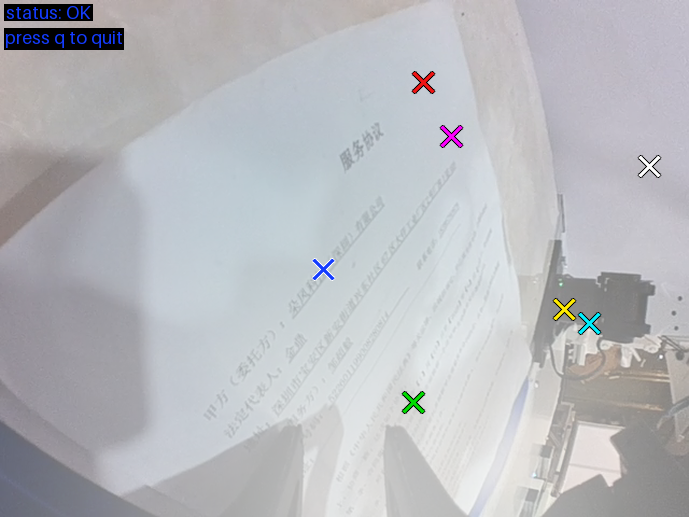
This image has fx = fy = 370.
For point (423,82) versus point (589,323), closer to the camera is point (423,82).
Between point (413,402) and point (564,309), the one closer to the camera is point (413,402).
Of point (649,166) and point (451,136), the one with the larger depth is point (649,166).
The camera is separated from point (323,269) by 9.9 centimetres.
